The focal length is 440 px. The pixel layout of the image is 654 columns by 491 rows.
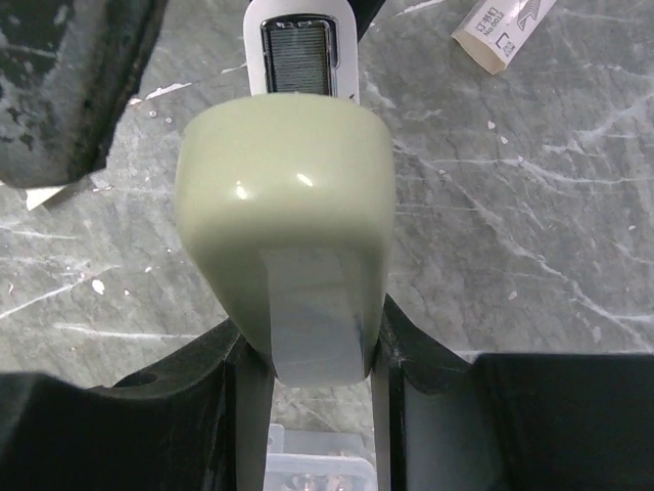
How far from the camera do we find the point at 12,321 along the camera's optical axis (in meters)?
0.25

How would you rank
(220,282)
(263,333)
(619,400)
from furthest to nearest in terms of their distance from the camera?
1. (263,333)
2. (220,282)
3. (619,400)

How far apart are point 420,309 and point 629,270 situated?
12.0cm

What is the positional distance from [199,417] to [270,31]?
0.09 metres

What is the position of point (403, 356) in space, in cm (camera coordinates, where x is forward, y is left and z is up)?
(8.5, -1.5, -2.1)

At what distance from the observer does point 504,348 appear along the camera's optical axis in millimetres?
246

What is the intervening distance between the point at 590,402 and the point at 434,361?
0.170ft

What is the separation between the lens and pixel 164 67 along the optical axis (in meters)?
0.23

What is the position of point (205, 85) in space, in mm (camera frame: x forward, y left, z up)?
(230, 62, 82)

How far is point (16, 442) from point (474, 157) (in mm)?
232

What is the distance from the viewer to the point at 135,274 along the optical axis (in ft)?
0.80

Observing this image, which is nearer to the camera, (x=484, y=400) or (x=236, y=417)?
(x=484, y=400)

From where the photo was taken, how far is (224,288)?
67 mm

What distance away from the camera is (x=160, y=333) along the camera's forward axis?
0.25 meters

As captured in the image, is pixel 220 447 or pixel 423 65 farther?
pixel 423 65

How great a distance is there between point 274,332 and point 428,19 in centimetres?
20.2

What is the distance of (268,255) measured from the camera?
0.192 feet

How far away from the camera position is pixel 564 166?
23.4 cm

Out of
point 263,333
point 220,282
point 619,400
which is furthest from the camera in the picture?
point 263,333

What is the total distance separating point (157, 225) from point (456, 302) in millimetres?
167

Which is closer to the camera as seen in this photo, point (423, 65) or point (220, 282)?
point (220, 282)

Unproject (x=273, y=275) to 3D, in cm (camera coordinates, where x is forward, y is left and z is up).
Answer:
(6.4, 0.8, -0.4)

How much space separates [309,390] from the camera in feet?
0.82
